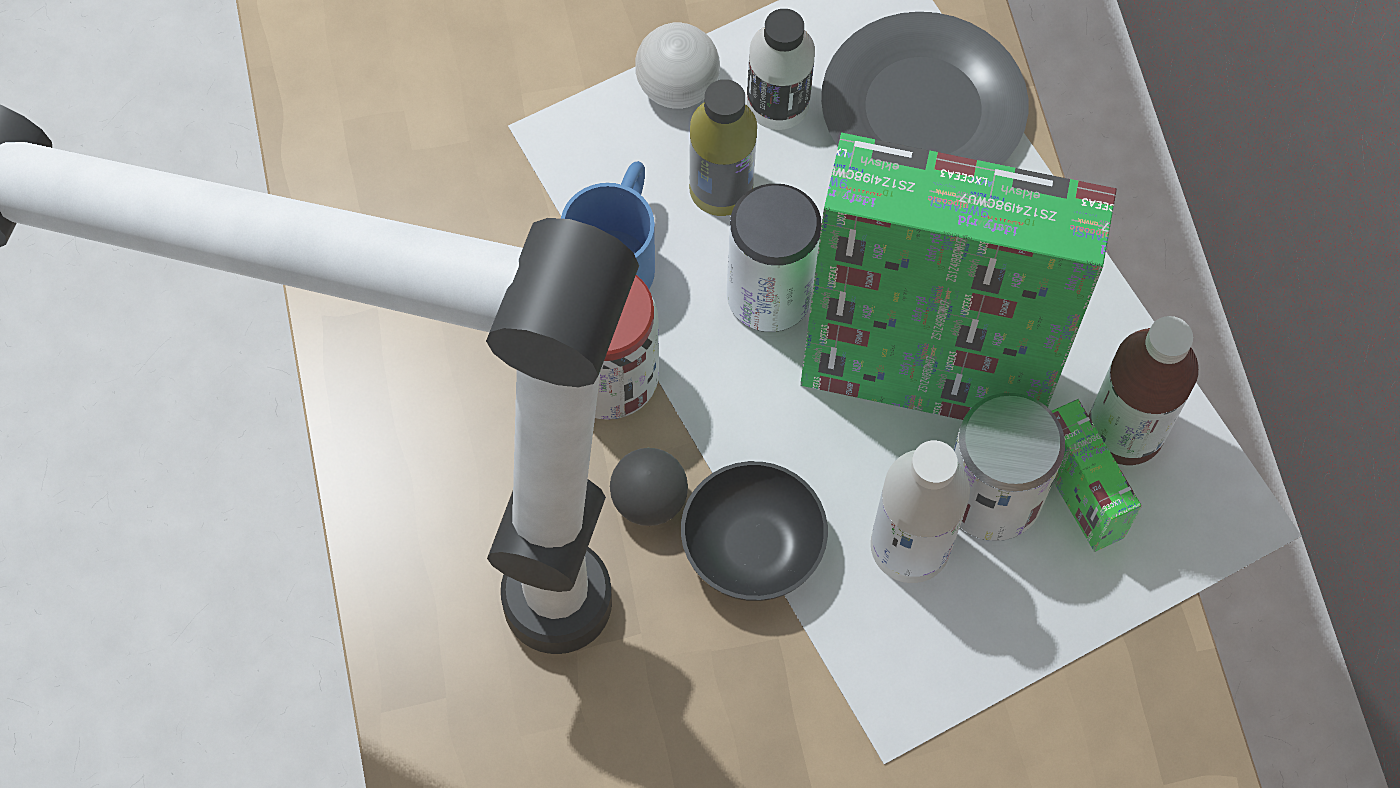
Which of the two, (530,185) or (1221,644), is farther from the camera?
(1221,644)

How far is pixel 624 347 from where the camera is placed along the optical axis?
158.3cm

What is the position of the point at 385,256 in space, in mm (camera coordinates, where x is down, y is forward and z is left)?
(-71, 1171, 163)

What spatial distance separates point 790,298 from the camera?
166.7cm

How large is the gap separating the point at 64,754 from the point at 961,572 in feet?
3.41

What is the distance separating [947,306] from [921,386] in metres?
0.14

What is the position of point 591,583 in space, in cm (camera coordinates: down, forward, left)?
(13.4, 160.4, 7.7)

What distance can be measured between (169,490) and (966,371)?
1.05 metres

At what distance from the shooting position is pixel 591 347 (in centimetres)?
112.5

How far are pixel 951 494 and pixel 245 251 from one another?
537 millimetres

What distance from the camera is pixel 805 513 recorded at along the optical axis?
1.65 m

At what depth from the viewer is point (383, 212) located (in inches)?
69.21

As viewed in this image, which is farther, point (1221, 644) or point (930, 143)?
point (1221, 644)

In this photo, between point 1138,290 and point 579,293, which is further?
point 1138,290

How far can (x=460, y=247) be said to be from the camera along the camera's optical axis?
3.810 feet

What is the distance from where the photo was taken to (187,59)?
256.0 cm

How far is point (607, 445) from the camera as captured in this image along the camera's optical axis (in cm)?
168.3
